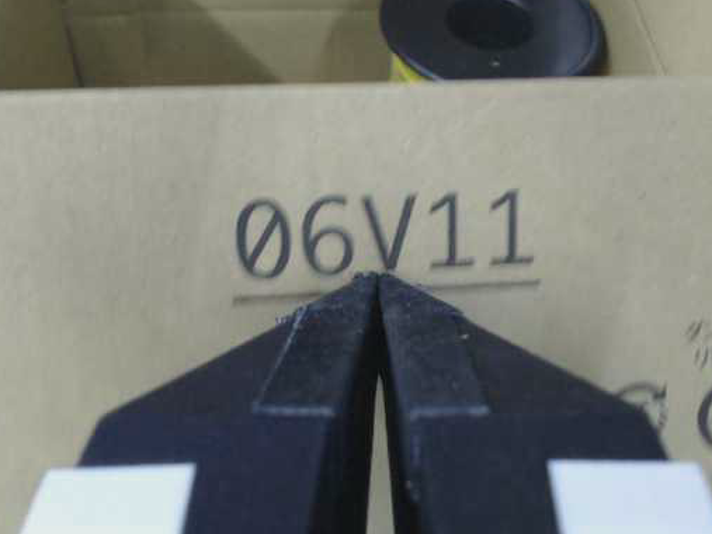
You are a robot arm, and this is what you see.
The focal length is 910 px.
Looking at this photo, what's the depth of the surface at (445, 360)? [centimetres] 11.2 cm.
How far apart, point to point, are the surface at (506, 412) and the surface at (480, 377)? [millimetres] Roughly 11 mm in a straight line.
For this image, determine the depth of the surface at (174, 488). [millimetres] The depth is 82 mm.
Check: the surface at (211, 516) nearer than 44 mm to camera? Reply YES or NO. NO.
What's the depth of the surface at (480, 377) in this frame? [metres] Maybe 0.108 m.
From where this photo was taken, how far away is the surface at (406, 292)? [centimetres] I'd say 14.5 cm.
